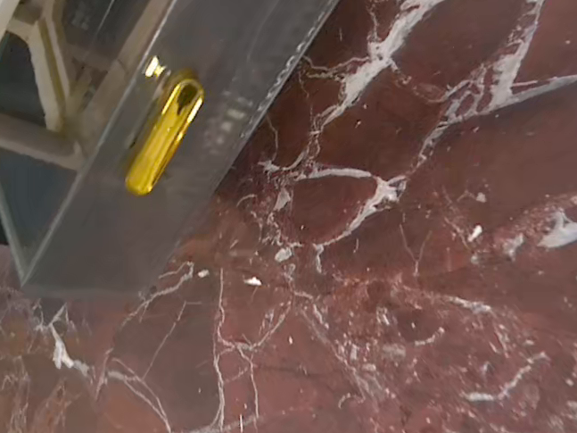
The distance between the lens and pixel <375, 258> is 12.2 inches.
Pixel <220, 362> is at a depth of 14.6 inches.
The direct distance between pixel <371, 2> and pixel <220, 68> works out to 5.6 inches.
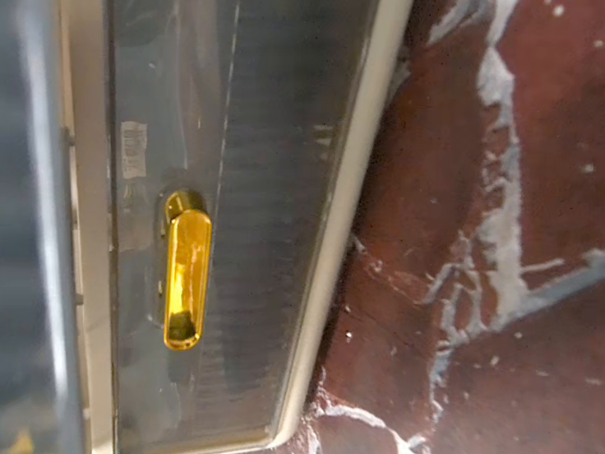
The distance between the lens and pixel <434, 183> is 6.2 inches.
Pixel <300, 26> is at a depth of 5.2 inches.
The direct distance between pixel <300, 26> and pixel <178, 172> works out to 1.8 inches.
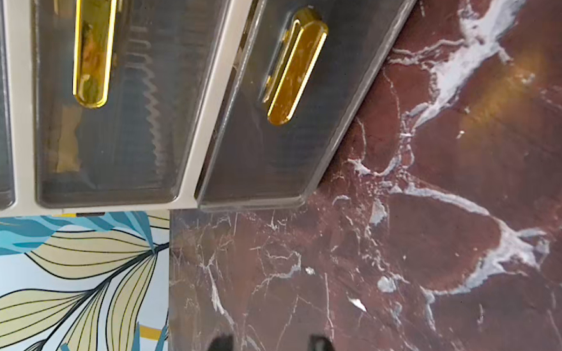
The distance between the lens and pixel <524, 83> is 5.9 inches.
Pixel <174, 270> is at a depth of 24.8 inches.
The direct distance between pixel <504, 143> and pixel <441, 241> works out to 1.9 inches.
